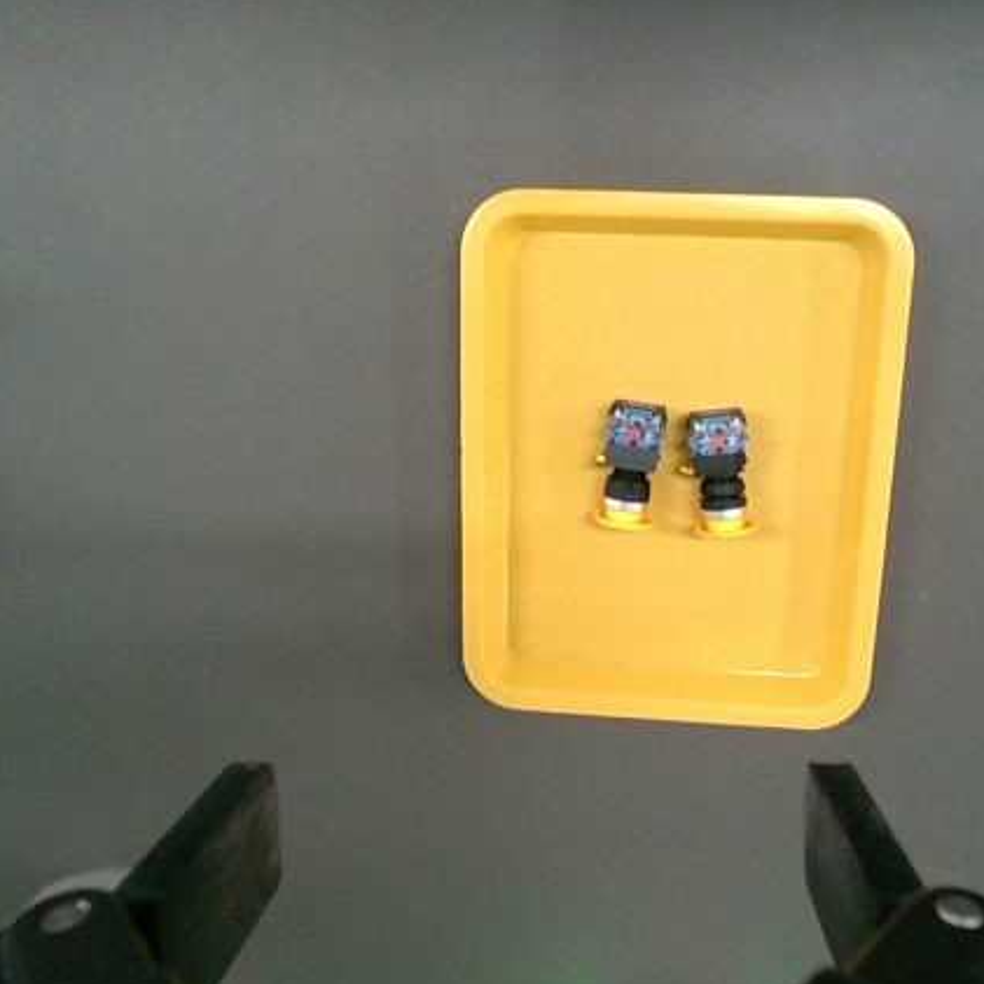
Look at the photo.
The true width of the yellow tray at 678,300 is 26.4 centimeters.
